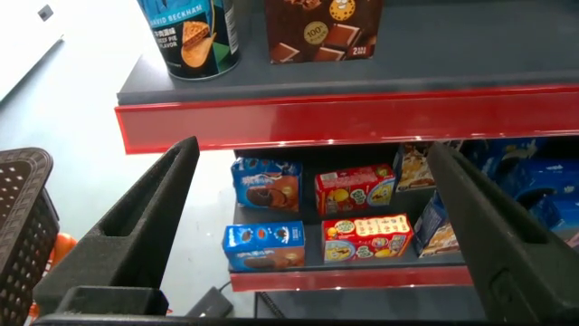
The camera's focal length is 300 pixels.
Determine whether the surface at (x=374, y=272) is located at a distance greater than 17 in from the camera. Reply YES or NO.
YES
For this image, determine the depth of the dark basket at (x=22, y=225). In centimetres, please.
The depth is 24.6 cm.
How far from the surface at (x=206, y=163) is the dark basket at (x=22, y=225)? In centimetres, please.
It comes to 116.7 cm.
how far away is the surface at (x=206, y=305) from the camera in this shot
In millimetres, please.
It's roughly 1004 mm from the lens.
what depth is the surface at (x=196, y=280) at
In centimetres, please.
Close to 108.5 cm.
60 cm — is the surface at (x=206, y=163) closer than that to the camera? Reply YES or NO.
NO
